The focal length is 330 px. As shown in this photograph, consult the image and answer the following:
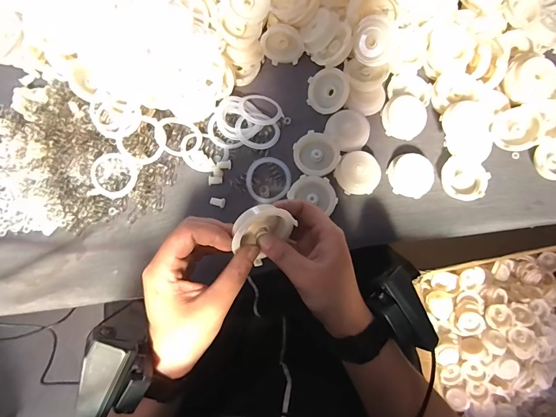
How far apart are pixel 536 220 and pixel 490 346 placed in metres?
0.446

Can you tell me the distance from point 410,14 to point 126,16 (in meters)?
0.344

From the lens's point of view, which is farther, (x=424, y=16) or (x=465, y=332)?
(x=465, y=332)

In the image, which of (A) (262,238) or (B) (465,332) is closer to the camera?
(A) (262,238)

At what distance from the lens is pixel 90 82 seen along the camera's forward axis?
421mm

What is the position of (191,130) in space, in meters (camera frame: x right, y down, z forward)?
(-0.104, -0.097, 0.421)

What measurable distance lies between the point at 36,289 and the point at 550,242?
89.7 centimetres

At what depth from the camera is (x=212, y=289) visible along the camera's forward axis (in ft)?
0.814

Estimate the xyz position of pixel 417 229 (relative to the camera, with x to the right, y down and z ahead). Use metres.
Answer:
(0.163, 0.025, 0.373)

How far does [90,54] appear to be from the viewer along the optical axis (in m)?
0.425

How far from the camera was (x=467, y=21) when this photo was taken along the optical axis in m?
0.407

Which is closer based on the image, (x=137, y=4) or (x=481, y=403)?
(x=137, y=4)

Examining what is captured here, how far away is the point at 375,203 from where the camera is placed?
1.271ft

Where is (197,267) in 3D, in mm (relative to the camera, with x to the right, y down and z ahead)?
(-70, 52, 300)

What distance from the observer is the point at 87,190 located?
0.406 meters

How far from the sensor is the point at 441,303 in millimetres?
745

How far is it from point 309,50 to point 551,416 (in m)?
0.961

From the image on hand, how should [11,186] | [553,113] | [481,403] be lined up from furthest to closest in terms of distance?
[481,403] > [11,186] > [553,113]

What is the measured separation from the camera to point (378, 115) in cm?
41.1

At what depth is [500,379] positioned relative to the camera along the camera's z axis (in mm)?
701

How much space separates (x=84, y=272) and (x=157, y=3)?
0.322 m

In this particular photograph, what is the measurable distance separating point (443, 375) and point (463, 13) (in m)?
0.715

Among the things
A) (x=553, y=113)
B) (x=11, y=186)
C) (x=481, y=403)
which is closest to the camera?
(x=553, y=113)
